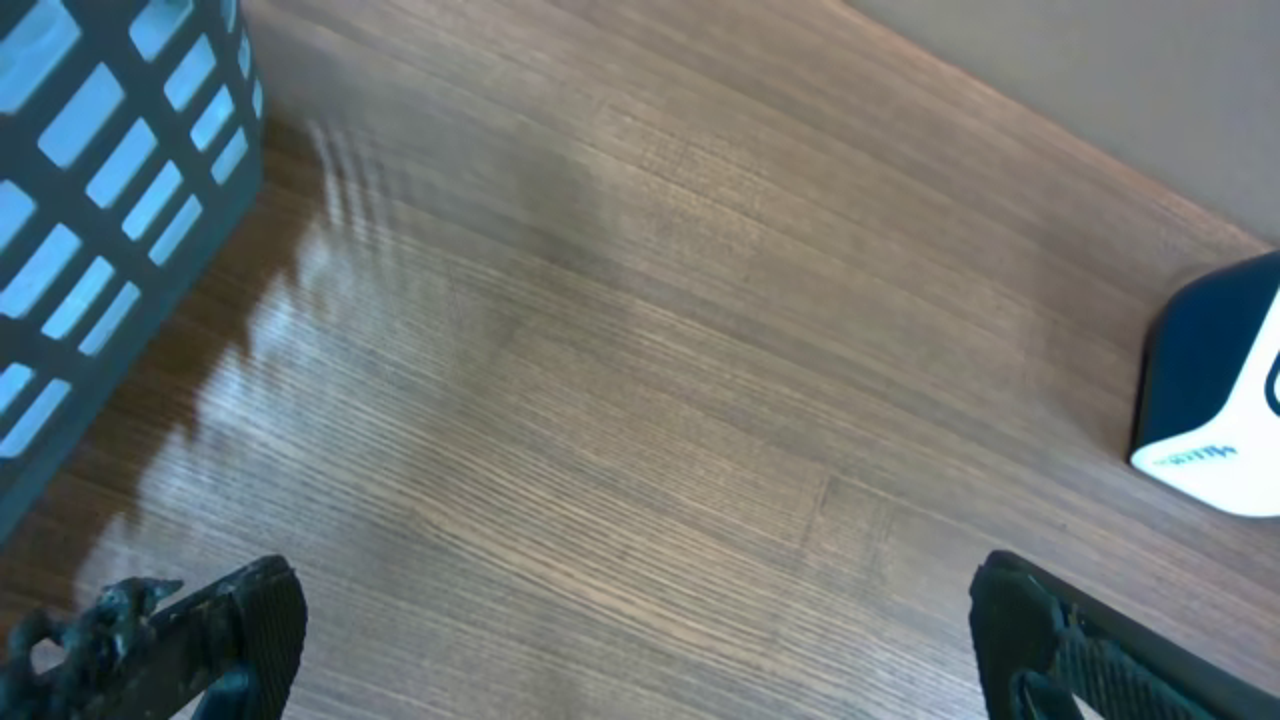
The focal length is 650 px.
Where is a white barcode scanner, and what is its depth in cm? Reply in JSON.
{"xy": [1207, 421], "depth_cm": 31.1}
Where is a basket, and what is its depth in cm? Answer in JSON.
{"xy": [131, 87], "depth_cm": 17.3}
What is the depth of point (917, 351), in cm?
34.3
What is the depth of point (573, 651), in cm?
26.3
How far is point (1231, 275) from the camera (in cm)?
33.3
